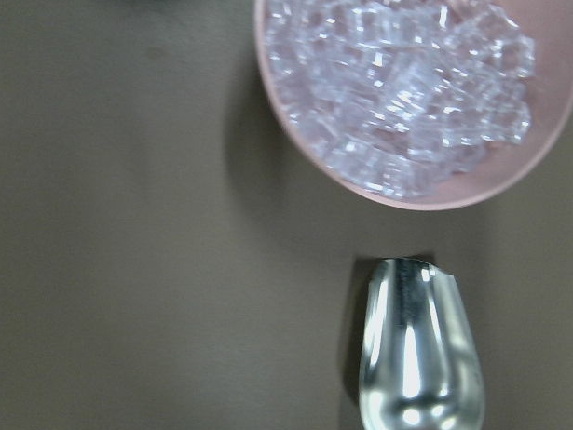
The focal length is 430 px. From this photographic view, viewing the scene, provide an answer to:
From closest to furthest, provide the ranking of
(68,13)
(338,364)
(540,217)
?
1. (68,13)
2. (338,364)
3. (540,217)

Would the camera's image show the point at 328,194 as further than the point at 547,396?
No

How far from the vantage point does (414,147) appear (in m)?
0.278

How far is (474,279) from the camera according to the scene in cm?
36.1

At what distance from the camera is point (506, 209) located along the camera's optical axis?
36.5 centimetres

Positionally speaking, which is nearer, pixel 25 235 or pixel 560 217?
pixel 25 235

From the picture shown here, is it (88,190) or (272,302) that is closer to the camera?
(88,190)

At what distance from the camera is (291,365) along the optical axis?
329 mm

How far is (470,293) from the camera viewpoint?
361mm

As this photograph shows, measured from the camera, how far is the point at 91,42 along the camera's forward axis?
0.290m

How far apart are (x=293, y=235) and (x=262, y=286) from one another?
44mm

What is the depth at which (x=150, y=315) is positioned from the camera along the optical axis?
0.305m

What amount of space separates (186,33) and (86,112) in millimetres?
88

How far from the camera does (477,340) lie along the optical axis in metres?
0.364

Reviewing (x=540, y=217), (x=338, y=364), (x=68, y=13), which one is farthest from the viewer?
(x=540, y=217)

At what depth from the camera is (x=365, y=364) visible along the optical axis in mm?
332

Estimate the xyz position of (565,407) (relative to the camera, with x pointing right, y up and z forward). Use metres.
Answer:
(0.253, -0.175, 0.387)

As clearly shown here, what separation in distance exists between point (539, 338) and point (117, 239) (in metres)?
0.361

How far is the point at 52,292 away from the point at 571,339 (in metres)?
0.430

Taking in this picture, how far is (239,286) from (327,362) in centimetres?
9.3

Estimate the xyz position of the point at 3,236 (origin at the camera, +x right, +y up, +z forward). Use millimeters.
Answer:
(-185, -14, 283)

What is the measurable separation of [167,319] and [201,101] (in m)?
0.157

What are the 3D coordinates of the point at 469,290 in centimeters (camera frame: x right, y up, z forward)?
(15.3, -6.4, 36.0)
